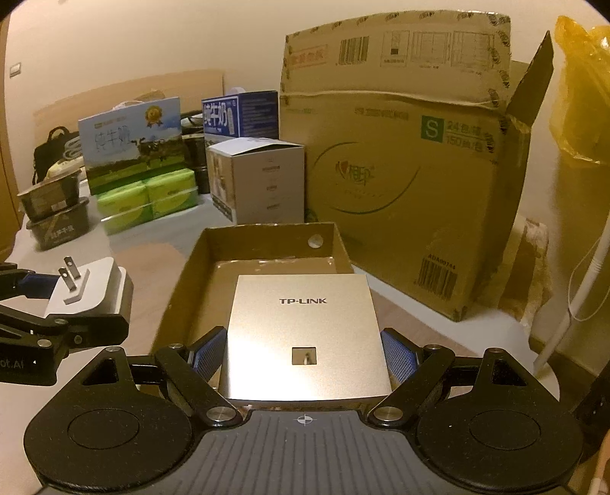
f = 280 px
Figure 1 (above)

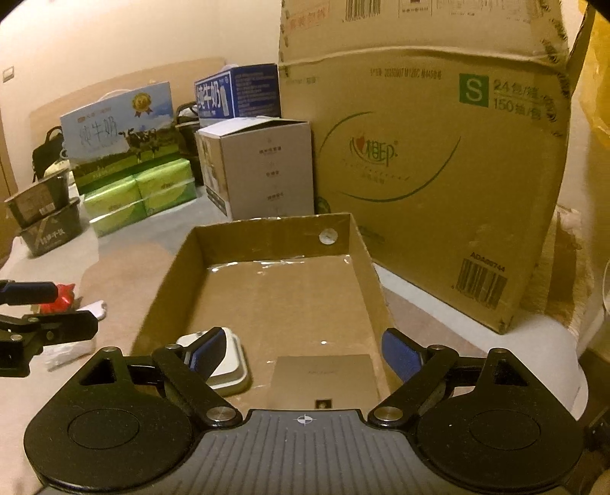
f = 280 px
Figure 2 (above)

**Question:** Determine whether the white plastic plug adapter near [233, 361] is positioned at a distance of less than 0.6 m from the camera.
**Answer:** Yep.

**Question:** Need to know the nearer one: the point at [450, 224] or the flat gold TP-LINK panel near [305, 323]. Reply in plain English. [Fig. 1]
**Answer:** Pretty sure it's the flat gold TP-LINK panel near [305, 323].

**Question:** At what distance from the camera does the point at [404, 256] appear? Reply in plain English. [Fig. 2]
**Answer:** It's about 0.33 m away.

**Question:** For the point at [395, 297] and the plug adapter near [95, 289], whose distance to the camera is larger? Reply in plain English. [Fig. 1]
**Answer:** Farther: the point at [395, 297]

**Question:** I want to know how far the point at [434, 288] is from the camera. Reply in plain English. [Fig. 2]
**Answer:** Roughly 0.31 m from the viewpoint.

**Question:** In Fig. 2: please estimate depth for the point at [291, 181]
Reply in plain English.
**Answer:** 0.39 m from the camera.

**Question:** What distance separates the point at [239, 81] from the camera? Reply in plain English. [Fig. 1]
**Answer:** About 1.53 m from the camera.

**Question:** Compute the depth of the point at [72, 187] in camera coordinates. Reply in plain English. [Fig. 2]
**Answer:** I'd estimate 0.55 m.

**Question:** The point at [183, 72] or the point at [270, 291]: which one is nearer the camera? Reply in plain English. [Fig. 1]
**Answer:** I'd say the point at [270, 291].

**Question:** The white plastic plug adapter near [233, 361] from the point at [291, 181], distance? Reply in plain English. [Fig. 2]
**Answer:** Just about 0.26 m.

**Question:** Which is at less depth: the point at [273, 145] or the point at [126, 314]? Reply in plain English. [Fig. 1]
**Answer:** the point at [126, 314]

